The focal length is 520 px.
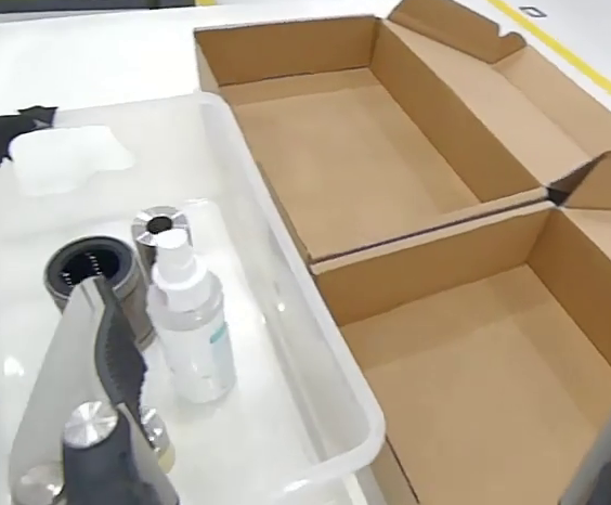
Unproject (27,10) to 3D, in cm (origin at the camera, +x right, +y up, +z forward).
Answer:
(-87.1, 76.1, 175.5)

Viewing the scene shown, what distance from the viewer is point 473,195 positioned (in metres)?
0.484

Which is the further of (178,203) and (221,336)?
(178,203)

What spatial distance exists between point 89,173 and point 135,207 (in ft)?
0.160

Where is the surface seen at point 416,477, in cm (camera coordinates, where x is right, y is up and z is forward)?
(6.7, -14.0, 31.7)

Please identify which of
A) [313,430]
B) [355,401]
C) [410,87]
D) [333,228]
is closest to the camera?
[355,401]

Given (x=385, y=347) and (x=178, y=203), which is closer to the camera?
(x=385, y=347)

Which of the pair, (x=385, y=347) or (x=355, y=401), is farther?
(x=385, y=347)

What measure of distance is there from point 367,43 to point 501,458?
47.8 cm

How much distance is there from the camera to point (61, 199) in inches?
16.87

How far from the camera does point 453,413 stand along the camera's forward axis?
0.344m

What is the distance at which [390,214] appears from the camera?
0.467m

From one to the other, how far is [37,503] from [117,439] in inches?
0.64

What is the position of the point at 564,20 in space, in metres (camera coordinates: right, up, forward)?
(1.219, 1.123, 2.271)

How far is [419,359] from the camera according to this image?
0.371 meters

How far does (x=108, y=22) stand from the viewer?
0.670 m

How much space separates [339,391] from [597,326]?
23.1 centimetres

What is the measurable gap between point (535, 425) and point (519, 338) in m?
0.069

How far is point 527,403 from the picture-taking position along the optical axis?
34.8cm

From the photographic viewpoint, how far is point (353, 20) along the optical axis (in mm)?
579

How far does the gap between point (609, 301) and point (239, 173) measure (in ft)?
0.942

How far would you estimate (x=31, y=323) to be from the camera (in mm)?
393

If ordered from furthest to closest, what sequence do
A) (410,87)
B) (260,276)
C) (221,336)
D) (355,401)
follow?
1. (410,87)
2. (260,276)
3. (221,336)
4. (355,401)
